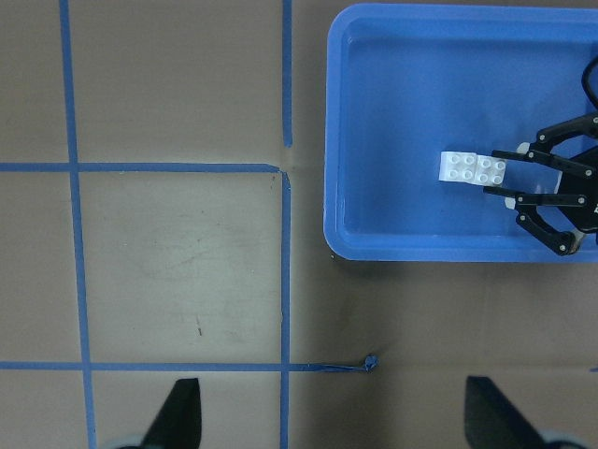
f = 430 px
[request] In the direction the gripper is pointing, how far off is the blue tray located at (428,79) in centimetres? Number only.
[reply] 33.7
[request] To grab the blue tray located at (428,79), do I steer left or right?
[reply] right
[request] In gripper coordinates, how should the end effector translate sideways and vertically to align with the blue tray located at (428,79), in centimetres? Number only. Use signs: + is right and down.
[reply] [12.7, -18.4]
